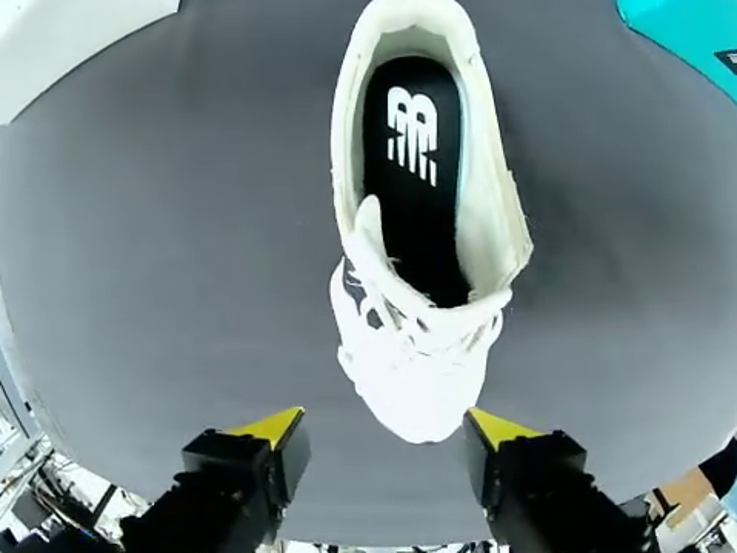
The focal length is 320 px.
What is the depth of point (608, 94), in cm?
18.3
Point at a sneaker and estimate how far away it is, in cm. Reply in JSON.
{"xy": [430, 217], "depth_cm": 18.8}
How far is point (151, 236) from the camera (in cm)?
22.5
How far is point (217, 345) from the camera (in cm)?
26.0
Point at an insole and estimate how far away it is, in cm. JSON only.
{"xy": [413, 107], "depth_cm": 16.4}
